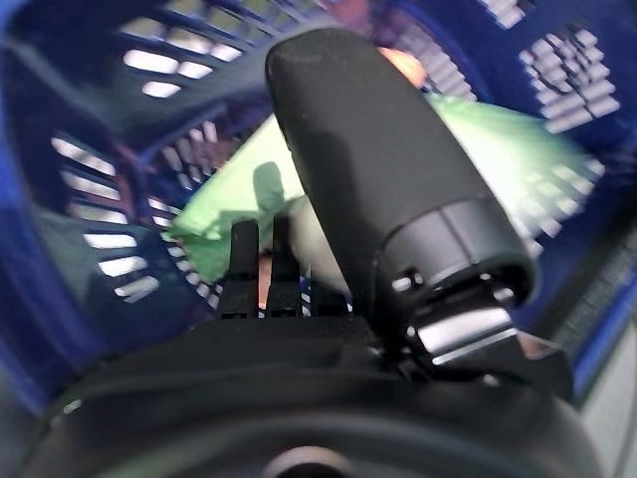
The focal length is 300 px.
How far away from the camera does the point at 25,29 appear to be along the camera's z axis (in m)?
0.131

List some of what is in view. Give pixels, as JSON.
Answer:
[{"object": "cabbage", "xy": [498, 139]}]
